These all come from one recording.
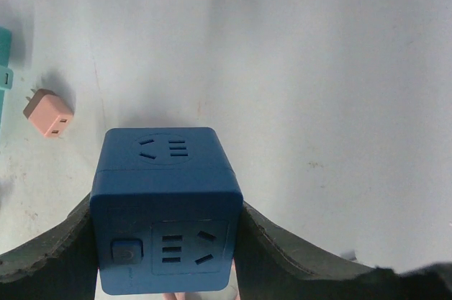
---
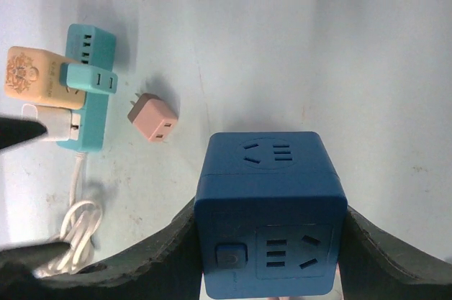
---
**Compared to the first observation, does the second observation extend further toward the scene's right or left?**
left

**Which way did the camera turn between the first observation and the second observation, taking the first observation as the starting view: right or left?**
left

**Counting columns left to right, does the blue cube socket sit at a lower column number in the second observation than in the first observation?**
no

